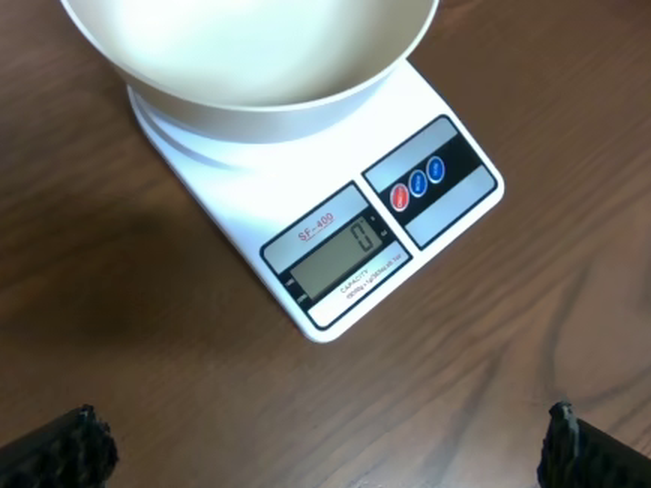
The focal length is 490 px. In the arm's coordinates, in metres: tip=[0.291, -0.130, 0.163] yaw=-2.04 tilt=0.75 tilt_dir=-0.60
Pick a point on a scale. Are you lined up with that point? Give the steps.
Scale: at (363, 225)
Where the gripper would land if it went straight down: (289, 422)
Gap right in the image ≈ 0.037 m
Gap up in the image ≈ 0.107 m
Image right, in the arm's axes = (cos(yaw), sin(yaw)) = (cos(-2.04), sin(-2.04)) = (-0.452, -0.892)
Image up, in the arm's axes = (-sin(yaw), cos(yaw)) = (0.892, -0.452)
Move = gap right * image right + gap up * image up = 0.037 * (-0.452, -0.892) + 0.107 * (0.892, -0.452) = (0.079, -0.081) m
Target = tip + move = (0.291, -0.130) + (0.079, -0.081) = (0.370, -0.211) m
Length of the move = sqrt(0.079^2 + (-0.081)^2) = 0.113 m
Lined up (within 0.02 m)? 0.113 >= 0.02, so no
